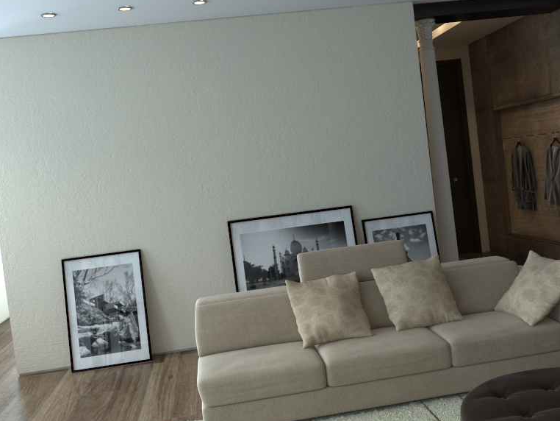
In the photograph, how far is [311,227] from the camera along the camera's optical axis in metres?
6.10

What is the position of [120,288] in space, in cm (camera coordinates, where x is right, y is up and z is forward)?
(-143, -70, 591)

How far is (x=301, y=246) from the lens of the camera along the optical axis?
6074 millimetres

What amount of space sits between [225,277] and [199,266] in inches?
10.5

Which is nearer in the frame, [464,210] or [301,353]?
[301,353]

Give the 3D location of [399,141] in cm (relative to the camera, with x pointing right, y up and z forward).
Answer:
(114, 66, 620)

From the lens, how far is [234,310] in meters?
4.51

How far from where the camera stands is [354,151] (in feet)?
20.2

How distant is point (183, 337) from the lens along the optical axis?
19.9ft

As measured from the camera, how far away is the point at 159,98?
5.93 m

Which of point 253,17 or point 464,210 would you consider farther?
point 464,210

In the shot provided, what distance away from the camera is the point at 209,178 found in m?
6.02

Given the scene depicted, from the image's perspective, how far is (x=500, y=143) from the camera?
28.9 feet

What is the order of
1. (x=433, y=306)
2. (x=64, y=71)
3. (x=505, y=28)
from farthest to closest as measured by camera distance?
1. (x=505, y=28)
2. (x=64, y=71)
3. (x=433, y=306)

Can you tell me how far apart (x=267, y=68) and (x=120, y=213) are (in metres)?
1.90

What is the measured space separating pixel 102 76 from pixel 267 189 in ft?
5.92

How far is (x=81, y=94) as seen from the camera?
585 cm

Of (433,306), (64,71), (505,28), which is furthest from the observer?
(505,28)

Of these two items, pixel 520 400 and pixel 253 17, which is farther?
pixel 253 17

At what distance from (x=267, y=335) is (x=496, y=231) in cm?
566

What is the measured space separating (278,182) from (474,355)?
8.68ft

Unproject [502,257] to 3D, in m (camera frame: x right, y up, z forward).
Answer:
(1.68, -0.36, 4.90)

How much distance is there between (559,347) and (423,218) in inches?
90.3
